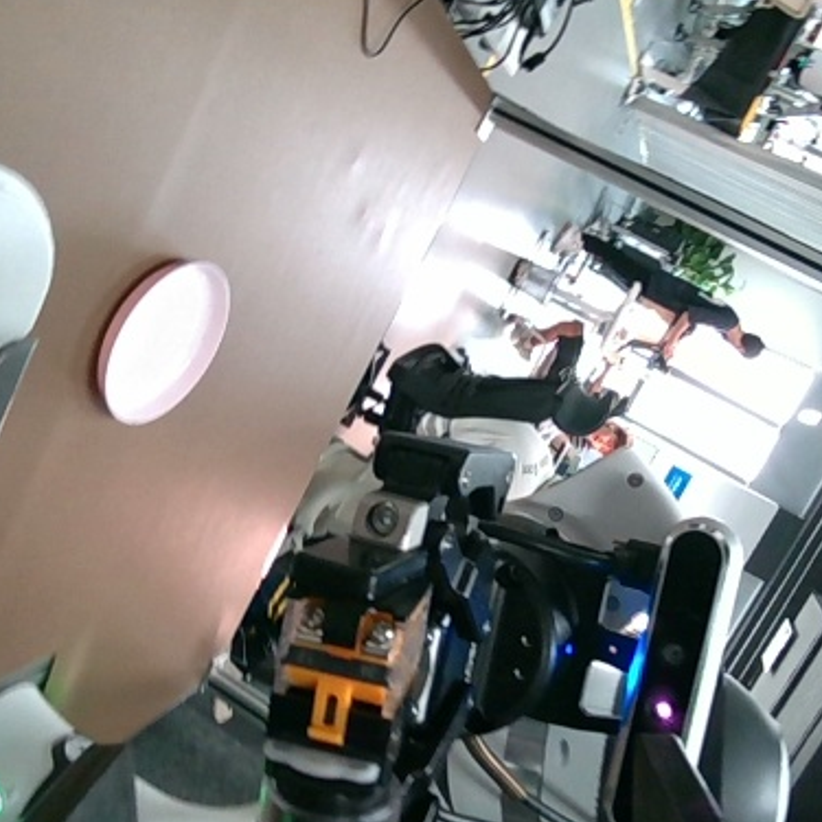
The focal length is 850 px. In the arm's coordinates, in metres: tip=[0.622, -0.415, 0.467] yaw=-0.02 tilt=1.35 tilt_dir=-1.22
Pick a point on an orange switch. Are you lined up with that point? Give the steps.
Orange switch: pixel (338, 700)
Spot straight below the gripper: left of the image
Gap right in the image: about 0.002 m
Gap up in the image: about -0.049 m
Image right, in the arm's axes = (cos(yaw), sin(yaw)) = (cos(-0.02), sin(-0.02)) = (1.000, -0.020)
Image up, in the arm's axes = (-sin(yaw), cos(yaw)) = (0.020, 1.000)
Move = gap right * image right + gap up * image up = 0.002 * (1.000, -0.020) + (-0.049) * (0.020, 1.000) = (0.001, -0.049) m
Goal = tip + move = (0.622, -0.415) + (0.001, -0.049) = (0.623, -0.464) m
Length of the move = sqrt(0.001^2 + (-0.049)^2) = 0.049 m
Lined up (within 0.02 m)? 0.049 >= 0.02, so no
